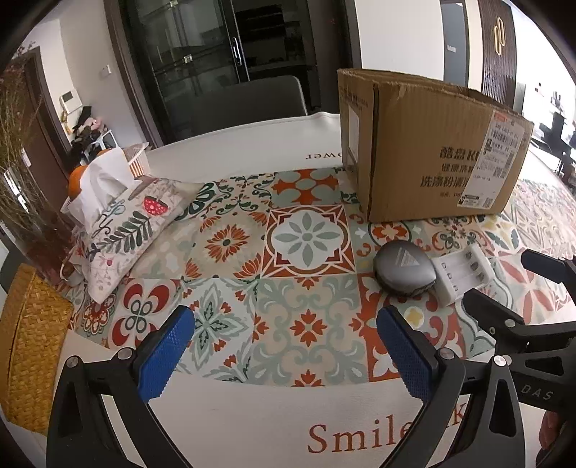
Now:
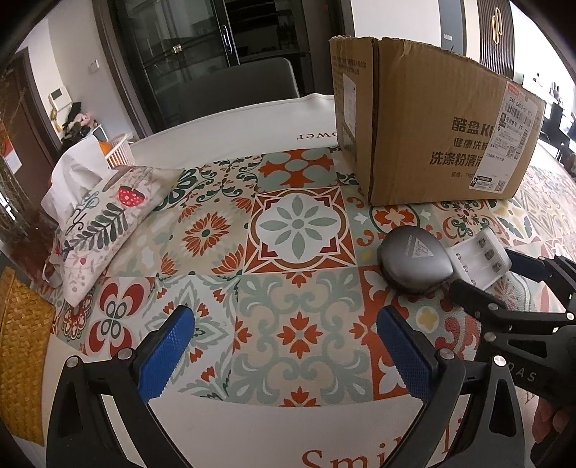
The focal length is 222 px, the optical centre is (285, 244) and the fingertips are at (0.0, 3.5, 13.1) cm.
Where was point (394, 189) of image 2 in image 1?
[388, 208]
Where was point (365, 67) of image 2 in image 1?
[367, 106]
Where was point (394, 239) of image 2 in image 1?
[387, 251]
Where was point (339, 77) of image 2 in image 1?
[345, 107]
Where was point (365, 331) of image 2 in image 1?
[362, 325]
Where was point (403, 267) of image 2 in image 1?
[394, 274]
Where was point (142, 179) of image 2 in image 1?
[166, 190]
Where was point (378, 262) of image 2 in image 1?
[374, 269]
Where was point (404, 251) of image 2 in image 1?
[394, 261]
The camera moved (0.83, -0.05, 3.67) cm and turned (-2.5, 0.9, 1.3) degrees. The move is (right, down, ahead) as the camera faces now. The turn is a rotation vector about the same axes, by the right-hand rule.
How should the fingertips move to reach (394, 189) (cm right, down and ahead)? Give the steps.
Same point in image 1: (388, 208)
Lens distortion: large, but it mostly cancels out here
With the camera's turn undone = (388, 208) rotated by (2.5, -0.9, -1.3) degrees = (384, 196)
Parallax in x = 384 − 394 = -10 px
Pixels from centre = 384 − 285 = 99 px
Depth = (focal length × move right − pixels from centre × move ahead) ÷ parallax = (222 × 0.83 − 99 × 3.67) ÷ (-10) = (184.26 − 363.33) ÷ (-10) = -179.07 ÷ (-10) = 17.9 cm
Right of the camera ≈ 9.8 cm
Down from the camera ≈ -5.1 cm
Offset = (right, down, depth) − fingertips = (9.8, -5.1, 17.9) − (0.0, 3.5, 13.1) = (9.8, -8.6, 4.8) cm
Between the fingers? no
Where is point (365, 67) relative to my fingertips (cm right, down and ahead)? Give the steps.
Same point in image 1: (367, 106)
Lens distortion: too large to triangulate
Estimated depth ≈ 11.3 cm
Right of the camera ≈ 5.8 cm
Down from the camera ≈ -12.7 cm
Offset = (right, down, depth) − fingertips = (5.8, -12.7, 11.3) − (0.0, 3.5, 13.1) = (5.8, -16.2, -1.8) cm
Between the fingers? no
